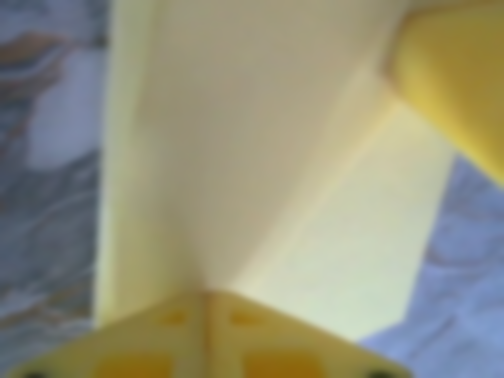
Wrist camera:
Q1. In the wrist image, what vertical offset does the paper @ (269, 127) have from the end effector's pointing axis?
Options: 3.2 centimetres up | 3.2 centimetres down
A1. 3.2 centimetres up

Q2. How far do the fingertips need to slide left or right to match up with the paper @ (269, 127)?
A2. 1.2 centimetres right

